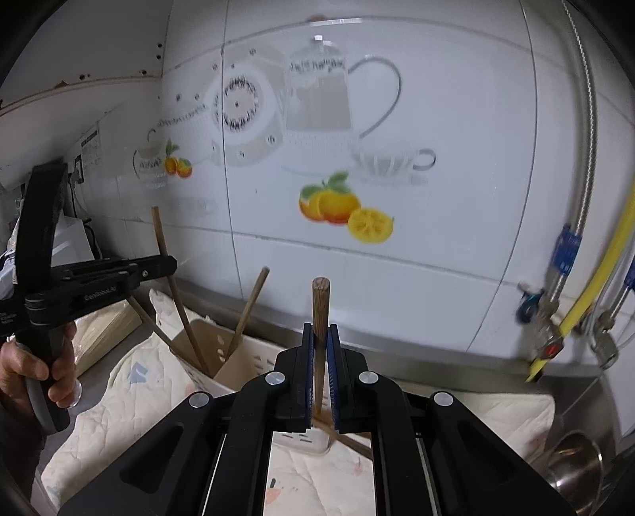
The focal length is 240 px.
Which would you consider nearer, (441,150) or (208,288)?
(441,150)

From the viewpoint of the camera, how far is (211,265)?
0.353m

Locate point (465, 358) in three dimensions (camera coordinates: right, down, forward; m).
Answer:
(0.189, 0.113, 0.255)

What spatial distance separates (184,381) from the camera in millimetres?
333

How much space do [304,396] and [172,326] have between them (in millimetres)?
435

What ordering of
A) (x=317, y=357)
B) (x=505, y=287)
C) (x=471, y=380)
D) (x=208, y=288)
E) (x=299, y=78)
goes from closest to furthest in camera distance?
(x=317, y=357) < (x=299, y=78) < (x=505, y=287) < (x=471, y=380) < (x=208, y=288)

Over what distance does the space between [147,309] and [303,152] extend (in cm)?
51.1

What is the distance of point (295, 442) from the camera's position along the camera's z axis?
9.46 inches

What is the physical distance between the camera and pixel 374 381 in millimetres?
77

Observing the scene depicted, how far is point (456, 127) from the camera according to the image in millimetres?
160

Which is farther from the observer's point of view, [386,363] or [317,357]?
[386,363]

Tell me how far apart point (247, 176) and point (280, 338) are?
0.217 m

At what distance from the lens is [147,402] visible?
285 mm

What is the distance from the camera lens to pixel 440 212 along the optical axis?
204 millimetres

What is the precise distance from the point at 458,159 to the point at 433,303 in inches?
6.14

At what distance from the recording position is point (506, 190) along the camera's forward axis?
16.6cm

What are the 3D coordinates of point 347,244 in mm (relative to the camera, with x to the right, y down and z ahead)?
(32, -27, 257)

